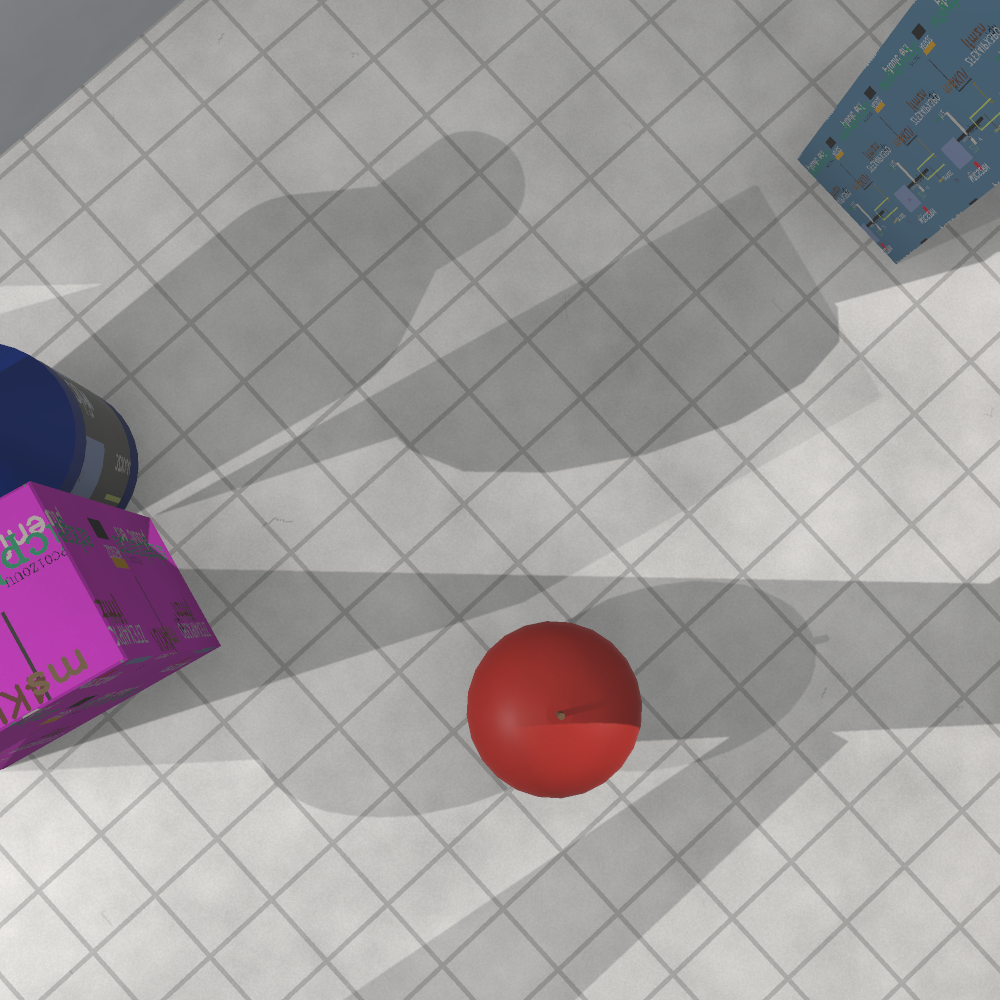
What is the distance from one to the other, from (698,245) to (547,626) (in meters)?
0.178

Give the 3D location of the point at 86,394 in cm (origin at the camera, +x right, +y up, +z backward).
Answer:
(-15.5, 4.0, -54.1)

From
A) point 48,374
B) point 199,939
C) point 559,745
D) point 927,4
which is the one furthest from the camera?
point 199,939

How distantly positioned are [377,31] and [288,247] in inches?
3.94

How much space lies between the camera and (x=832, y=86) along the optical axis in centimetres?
61.5

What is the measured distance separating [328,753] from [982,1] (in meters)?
0.366

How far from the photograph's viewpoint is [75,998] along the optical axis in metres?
0.577

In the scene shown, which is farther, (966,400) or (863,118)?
(966,400)

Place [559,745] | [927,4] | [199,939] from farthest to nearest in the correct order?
[199,939] → [559,745] → [927,4]

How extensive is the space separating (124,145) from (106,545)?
207 mm

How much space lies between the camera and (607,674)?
0.538m

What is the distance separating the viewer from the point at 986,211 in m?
0.613

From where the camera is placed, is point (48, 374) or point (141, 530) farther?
point (141, 530)

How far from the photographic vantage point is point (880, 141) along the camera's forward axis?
0.540 meters

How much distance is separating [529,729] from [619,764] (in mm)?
41

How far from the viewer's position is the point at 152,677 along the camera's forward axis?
0.548 metres

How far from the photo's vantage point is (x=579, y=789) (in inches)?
21.42

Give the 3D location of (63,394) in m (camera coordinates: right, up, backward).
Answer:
(-0.150, 0.036, -0.497)

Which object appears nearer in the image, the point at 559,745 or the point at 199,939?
the point at 559,745

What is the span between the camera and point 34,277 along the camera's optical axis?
0.599 metres

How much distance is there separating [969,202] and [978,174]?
0.068ft

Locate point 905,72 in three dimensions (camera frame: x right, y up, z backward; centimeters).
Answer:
(13.7, 14.5, -48.9)

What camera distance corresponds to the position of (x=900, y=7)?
61.9 centimetres
